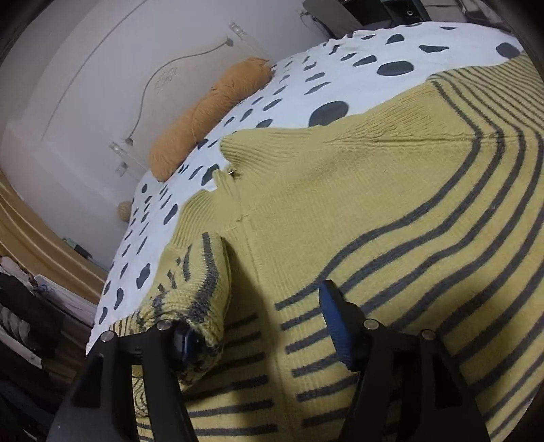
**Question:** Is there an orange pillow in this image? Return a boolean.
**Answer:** true

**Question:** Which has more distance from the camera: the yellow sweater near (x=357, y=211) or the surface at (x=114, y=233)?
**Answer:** The more distant is the surface at (x=114, y=233).

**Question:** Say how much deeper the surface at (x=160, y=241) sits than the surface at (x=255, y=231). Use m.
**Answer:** Around 0.220 m deeper.

